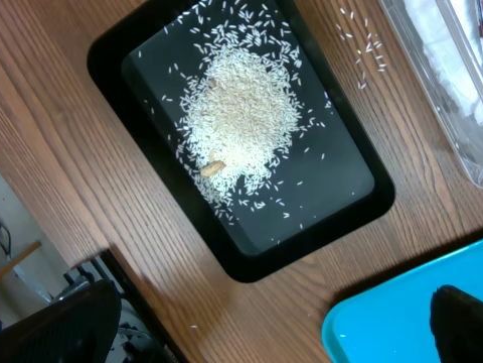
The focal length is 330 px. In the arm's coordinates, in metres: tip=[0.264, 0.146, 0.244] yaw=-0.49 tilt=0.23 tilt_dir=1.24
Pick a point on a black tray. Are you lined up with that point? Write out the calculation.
Black tray: pixel (343, 197)
Spot straight below the gripper: (286, 160)
Gap right in the image ≈ 0.061 m
Gap up in the image ≈ -0.038 m
Image right, in the arm's axes = (cos(yaw), sin(yaw)) = (cos(-0.49), sin(-0.49)) = (0.882, -0.471)
Image up, in the arm's axes = (-sin(yaw), cos(yaw)) = (0.471, 0.882)
Move = gap right · image right + gap up · image up = 0.061 · (0.882, -0.471) + (-0.038) · (0.471, 0.882) = (0.036, -0.062) m
Target = tip + move = (0.264, 0.146) + (0.036, -0.062) = (0.300, 0.084) m
Length of the move = √(0.036² + (-0.062)²) = 0.072 m
Lined up (within 0.02 m)? 0.072 ≥ 0.02, so no
